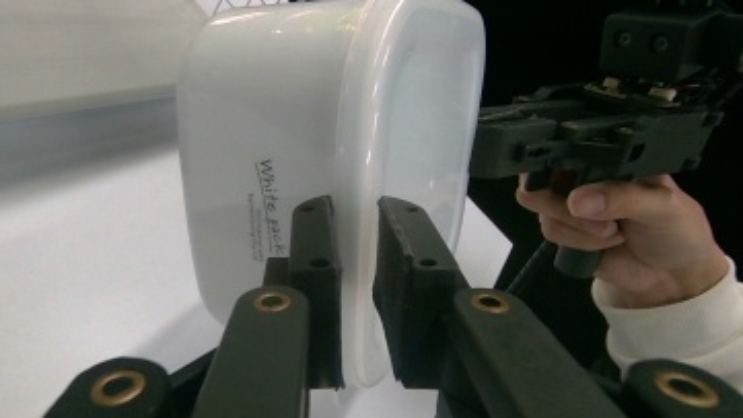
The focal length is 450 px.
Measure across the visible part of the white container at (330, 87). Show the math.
True size ≈ 11.9 cm
Opposite edges: (186, 192), (464, 192)
Size in pixels = 464 - 186 = 278 px
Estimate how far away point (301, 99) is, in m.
0.131
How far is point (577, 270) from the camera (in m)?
0.269
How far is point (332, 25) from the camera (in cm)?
12.6
